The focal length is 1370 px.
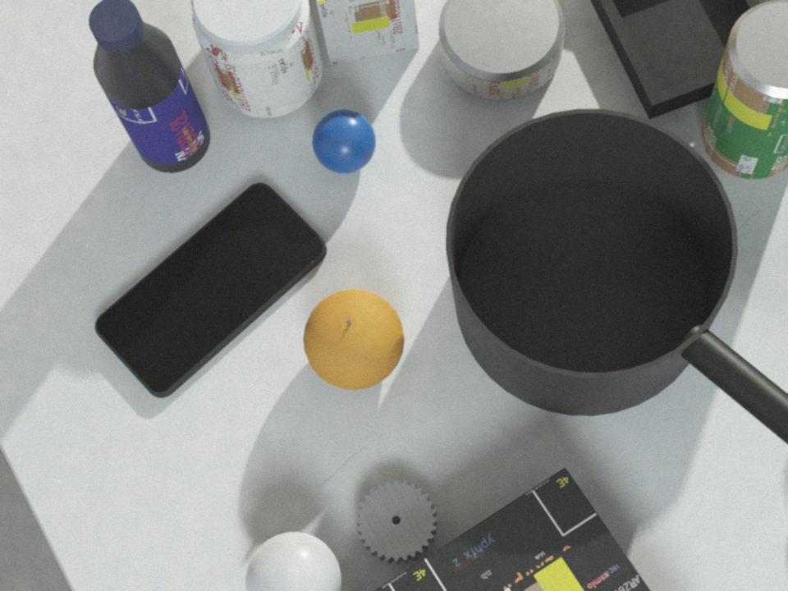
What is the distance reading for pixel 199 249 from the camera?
0.914 m

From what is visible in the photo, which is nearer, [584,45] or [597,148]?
[597,148]

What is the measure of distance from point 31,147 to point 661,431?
47.1cm

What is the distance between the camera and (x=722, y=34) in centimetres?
94.6

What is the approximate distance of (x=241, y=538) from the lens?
85.5 cm

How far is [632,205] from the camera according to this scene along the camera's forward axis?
90.7 centimetres

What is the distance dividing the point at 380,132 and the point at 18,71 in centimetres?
26.6

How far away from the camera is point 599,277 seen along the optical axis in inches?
35.12

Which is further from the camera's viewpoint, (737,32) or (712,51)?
(712,51)

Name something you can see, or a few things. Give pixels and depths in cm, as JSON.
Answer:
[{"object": "ball", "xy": [344, 141], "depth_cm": 89.7}, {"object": "phone", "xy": [210, 289], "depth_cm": 90.4}]

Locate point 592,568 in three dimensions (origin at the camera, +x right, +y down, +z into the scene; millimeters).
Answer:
(113, 156, 785)

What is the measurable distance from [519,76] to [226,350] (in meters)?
0.265

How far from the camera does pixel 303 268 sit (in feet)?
2.966

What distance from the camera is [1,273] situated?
927 millimetres

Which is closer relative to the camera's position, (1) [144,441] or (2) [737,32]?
(2) [737,32]

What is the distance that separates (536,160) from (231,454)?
0.271 meters

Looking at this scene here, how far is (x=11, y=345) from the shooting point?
0.909m

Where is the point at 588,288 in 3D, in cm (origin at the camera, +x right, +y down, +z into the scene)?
(12.6, -0.5, 89.0)
